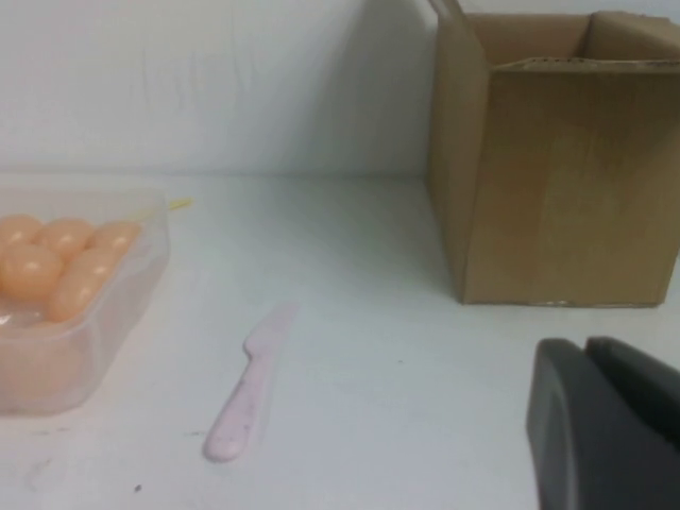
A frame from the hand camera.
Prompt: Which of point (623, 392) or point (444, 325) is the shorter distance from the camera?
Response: point (623, 392)

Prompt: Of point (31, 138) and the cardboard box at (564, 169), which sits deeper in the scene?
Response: point (31, 138)

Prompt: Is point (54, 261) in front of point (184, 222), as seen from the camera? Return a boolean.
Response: true

